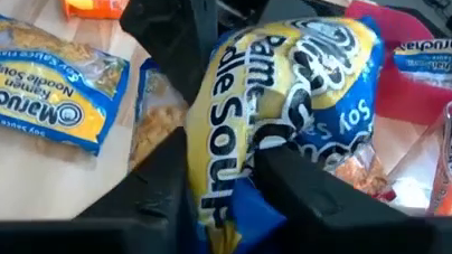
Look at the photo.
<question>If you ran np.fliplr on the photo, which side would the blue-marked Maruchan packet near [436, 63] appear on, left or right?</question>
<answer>Left.</answer>
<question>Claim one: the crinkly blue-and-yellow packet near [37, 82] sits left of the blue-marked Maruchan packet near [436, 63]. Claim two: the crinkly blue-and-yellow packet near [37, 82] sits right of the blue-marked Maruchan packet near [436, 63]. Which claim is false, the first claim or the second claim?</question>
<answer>The second claim.</answer>
